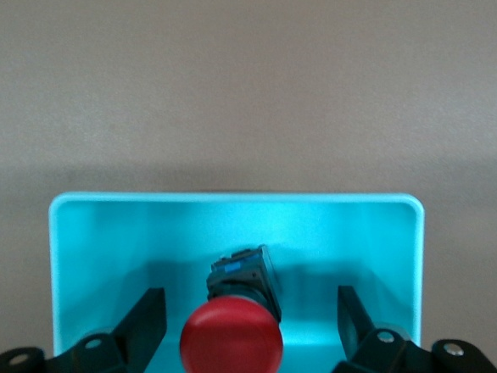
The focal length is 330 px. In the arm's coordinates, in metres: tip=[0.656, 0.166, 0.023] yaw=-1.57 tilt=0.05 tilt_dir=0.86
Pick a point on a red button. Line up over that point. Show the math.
Red button: pixel (231, 347)
Going straight down, the gripper lands at: (252, 297)
Error right in the image ≈ -0.004 m
Error up in the image ≈ 0.000 m
Image right, in the arm's axes = (cos(yaw), sin(yaw)) = (cos(-1.57), sin(-1.57)) = (0.001, -1.000)
Image up, in the arm's axes = (-sin(yaw), cos(yaw)) = (1.000, 0.001)
Move = error right × image right + error up × image up = -0.004 × (0.001, -1.000) + 0.000 × (1.000, 0.001) = (0.000, 0.004) m
Goal = tip + move = (0.656, 0.166) + (0.000, 0.004) = (0.656, 0.170) m
Distance to move = √(0.000² + 0.004²) = 0.004 m
Lined up already (within 0.02 m)? 0.004 < 0.02, so yes
